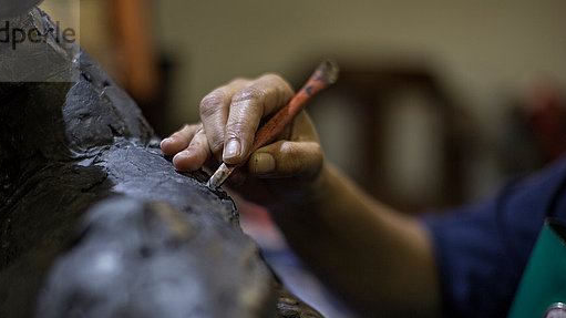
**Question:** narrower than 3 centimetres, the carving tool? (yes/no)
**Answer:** Yes.

